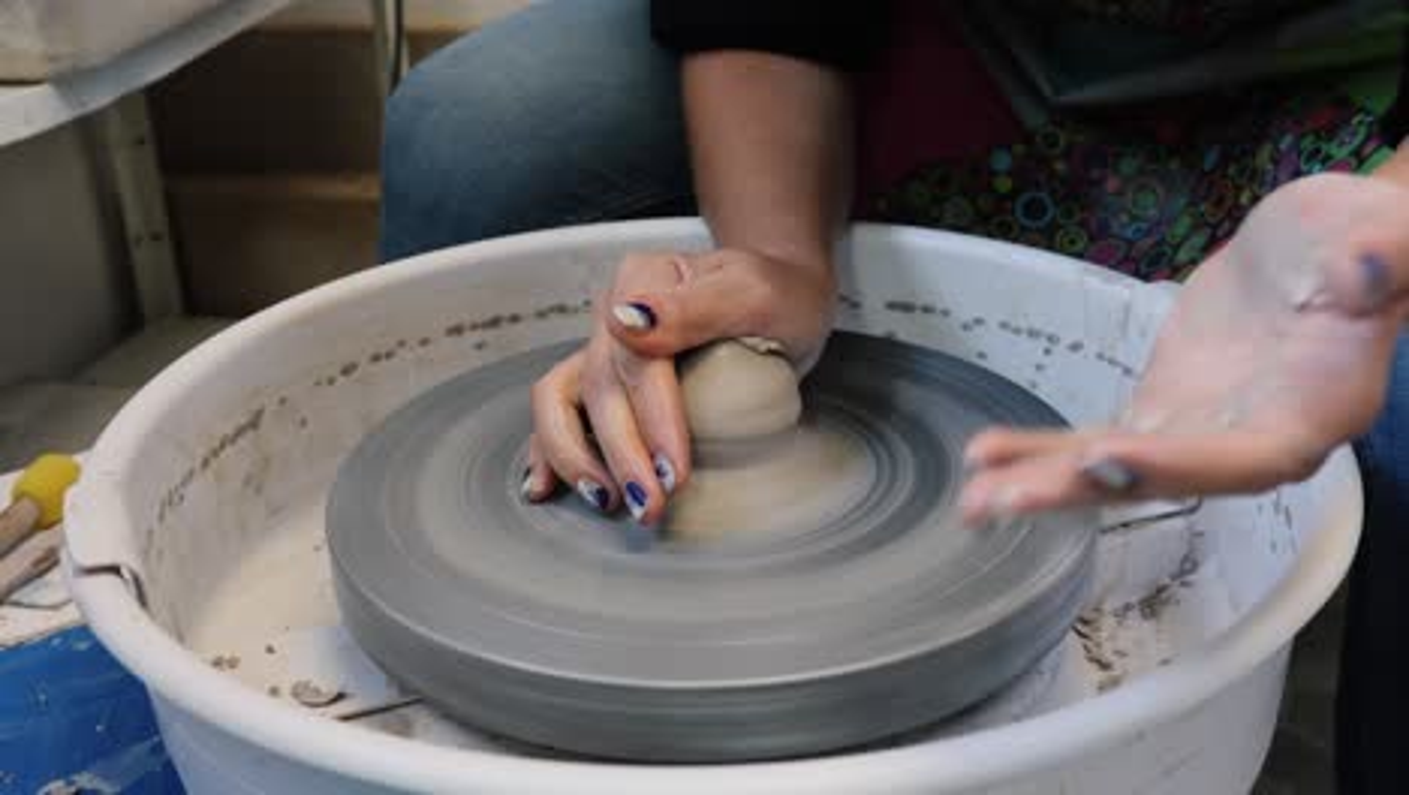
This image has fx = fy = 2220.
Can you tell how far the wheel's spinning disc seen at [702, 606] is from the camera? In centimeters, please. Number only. 88.2
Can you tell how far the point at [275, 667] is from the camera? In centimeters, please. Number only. 99.5
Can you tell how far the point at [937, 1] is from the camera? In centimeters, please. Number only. 119.6
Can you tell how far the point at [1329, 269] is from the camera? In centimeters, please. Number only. 73.0
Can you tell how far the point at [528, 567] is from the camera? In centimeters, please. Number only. 91.0
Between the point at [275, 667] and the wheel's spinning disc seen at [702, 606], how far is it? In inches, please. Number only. 8.9
